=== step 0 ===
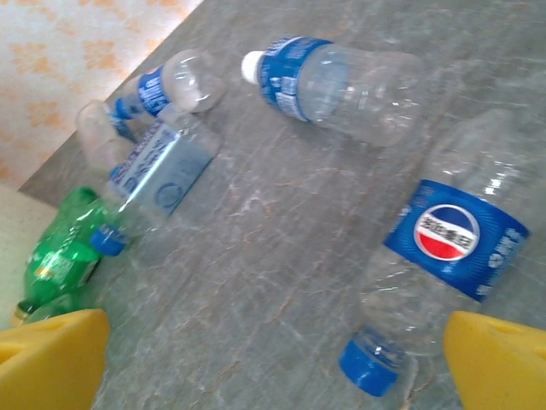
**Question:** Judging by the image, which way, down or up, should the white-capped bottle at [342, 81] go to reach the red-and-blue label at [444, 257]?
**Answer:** down

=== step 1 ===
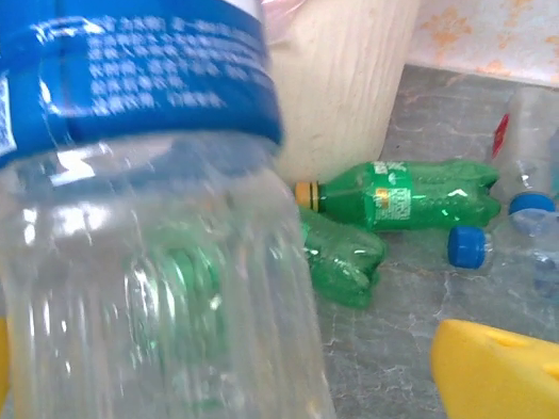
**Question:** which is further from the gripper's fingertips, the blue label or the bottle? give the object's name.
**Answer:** bottle

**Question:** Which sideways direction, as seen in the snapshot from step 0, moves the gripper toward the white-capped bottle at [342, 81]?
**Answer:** right

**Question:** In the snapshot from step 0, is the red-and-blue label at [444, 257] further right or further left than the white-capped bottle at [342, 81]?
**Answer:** right

